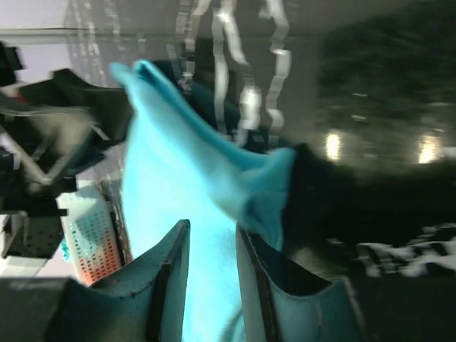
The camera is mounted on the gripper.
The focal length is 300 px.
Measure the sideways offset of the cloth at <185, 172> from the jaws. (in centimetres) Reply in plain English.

Looks like 1.6 centimetres left.

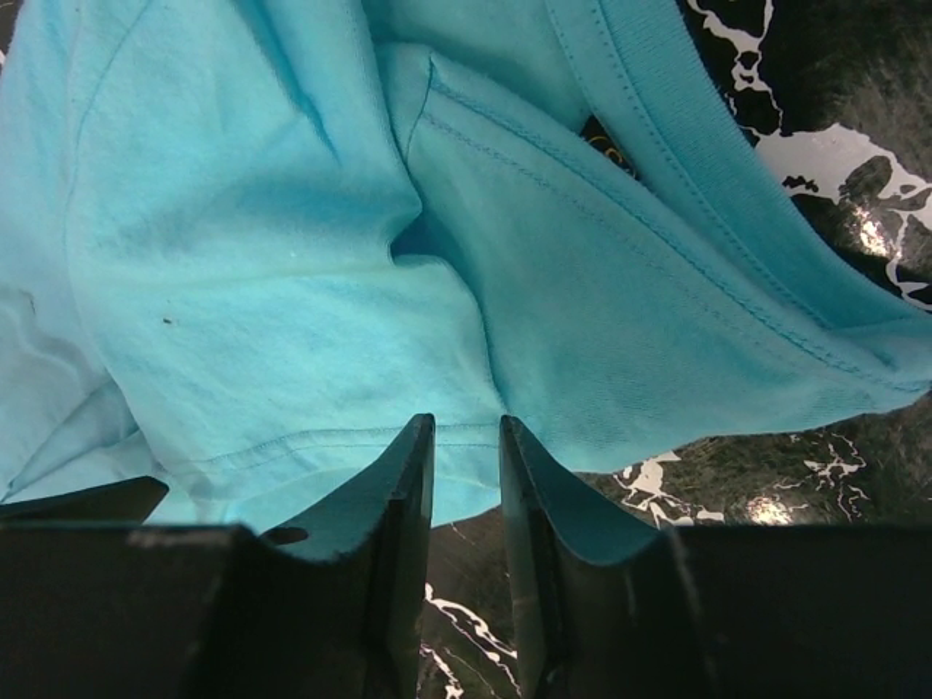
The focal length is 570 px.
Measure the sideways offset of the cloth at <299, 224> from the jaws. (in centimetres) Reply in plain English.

Looks like 4.0 centimetres left.

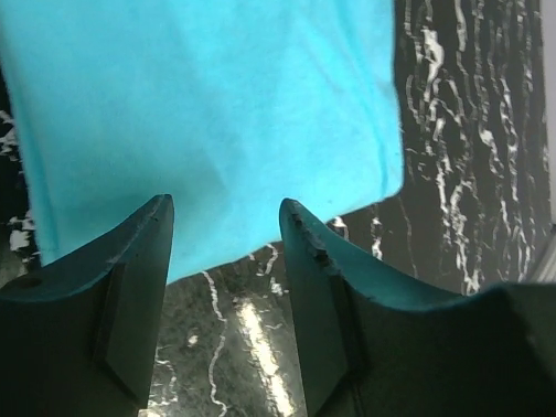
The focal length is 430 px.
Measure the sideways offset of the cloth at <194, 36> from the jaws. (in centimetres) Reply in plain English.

Looks like 1.4 centimetres left.

